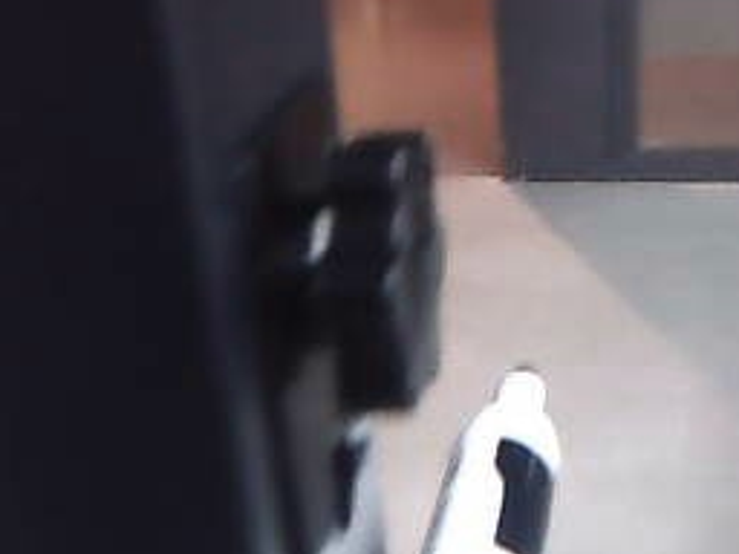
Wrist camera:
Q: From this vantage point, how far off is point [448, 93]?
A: 9.5 feet
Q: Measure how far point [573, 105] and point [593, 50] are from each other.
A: 0.4 feet
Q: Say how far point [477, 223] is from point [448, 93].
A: 0.9 feet
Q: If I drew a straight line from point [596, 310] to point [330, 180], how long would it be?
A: 7.5 feet
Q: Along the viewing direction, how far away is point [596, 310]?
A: 7.7 feet
